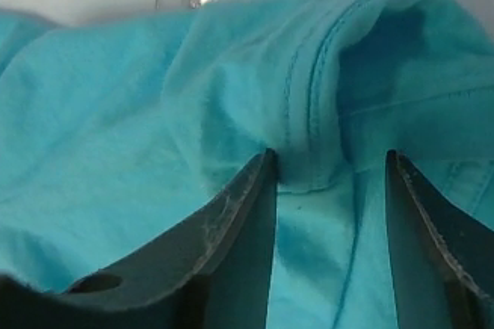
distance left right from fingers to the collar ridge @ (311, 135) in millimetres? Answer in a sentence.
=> Relative to the jaws, the side-to-side position of the collar ridge @ (311, 135) is 4 mm left.
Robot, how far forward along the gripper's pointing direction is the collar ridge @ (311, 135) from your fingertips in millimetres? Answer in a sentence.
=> Moving straight along its axis, the tool tip reaches the level of the collar ridge @ (311, 135) after 7 mm.
